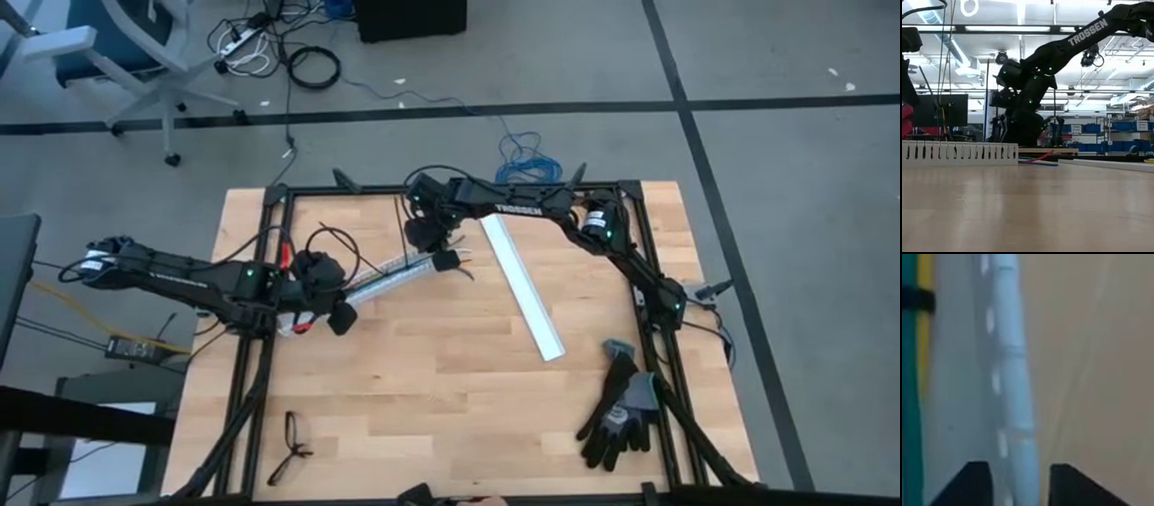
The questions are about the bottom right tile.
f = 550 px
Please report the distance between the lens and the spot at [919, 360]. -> 0.138 metres
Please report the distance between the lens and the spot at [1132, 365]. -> 0.156 metres
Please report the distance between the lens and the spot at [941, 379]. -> 0.140 metres
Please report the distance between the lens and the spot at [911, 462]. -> 0.131 metres
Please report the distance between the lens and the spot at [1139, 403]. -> 0.155 metres
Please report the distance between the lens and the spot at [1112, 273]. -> 0.160 metres
